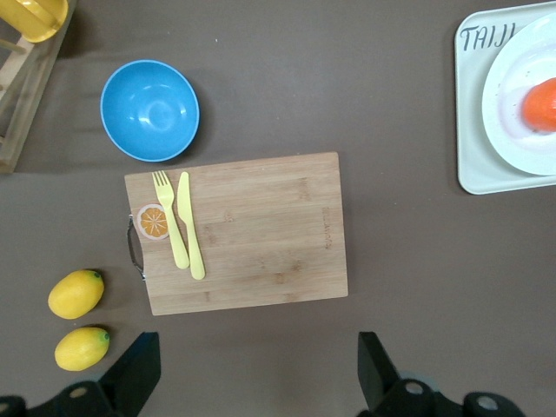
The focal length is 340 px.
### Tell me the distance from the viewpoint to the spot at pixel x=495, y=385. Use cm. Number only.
60.5

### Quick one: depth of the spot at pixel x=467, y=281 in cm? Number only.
56.6

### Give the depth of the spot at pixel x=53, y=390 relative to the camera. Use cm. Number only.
60.3

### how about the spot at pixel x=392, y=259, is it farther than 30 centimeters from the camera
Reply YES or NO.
YES.

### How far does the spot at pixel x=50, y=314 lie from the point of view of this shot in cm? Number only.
57.5

